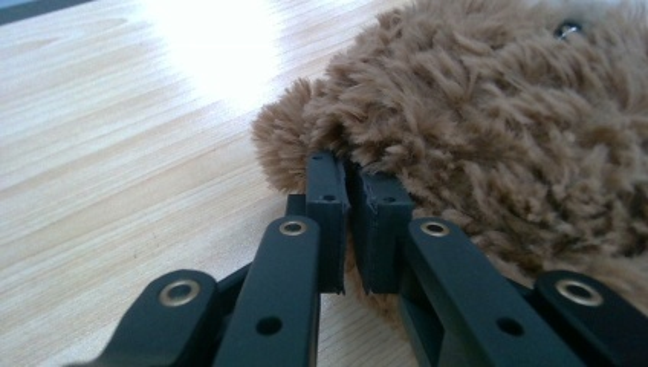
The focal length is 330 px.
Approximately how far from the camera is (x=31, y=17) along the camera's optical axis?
26.9cm

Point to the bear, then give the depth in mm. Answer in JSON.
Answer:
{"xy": [489, 130], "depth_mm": 91}

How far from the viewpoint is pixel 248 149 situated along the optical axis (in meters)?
0.196

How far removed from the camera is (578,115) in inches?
3.56

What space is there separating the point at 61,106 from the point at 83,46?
0.206 ft

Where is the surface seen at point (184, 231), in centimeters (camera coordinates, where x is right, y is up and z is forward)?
(-7.1, -2.4, 16.8)

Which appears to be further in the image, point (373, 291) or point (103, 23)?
point (103, 23)

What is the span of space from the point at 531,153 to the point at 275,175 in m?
0.090

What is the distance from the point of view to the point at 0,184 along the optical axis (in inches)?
7.13

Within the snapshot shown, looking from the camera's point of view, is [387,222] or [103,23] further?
[103,23]

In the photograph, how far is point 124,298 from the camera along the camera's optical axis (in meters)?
0.150

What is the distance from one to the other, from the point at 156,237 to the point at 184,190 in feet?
0.095

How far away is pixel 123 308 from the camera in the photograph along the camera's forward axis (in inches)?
5.82

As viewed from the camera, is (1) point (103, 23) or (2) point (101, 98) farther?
(1) point (103, 23)

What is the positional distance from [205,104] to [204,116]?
0.036ft

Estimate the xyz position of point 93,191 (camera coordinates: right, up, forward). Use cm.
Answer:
(-12.5, -0.4, 17.9)

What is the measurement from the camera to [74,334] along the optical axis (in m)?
0.142

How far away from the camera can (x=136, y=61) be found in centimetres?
23.7
